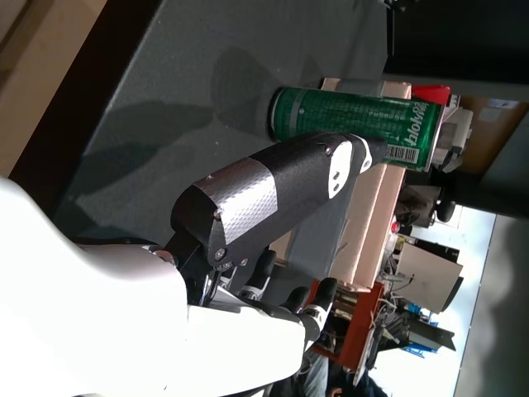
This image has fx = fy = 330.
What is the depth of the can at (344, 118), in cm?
25.4
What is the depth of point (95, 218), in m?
0.151
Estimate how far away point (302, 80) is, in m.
0.318
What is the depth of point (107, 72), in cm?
14.4
